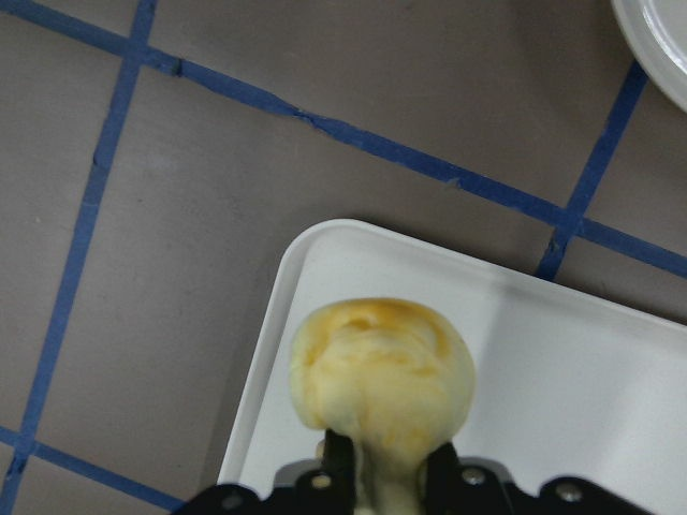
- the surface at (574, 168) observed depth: 24.9 cm
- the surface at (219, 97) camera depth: 25.7 cm
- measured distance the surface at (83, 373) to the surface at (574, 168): 29.2 cm
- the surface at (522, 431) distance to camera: 26.9 cm
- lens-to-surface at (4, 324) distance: 28.8 cm
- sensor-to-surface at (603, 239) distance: 25.3 cm
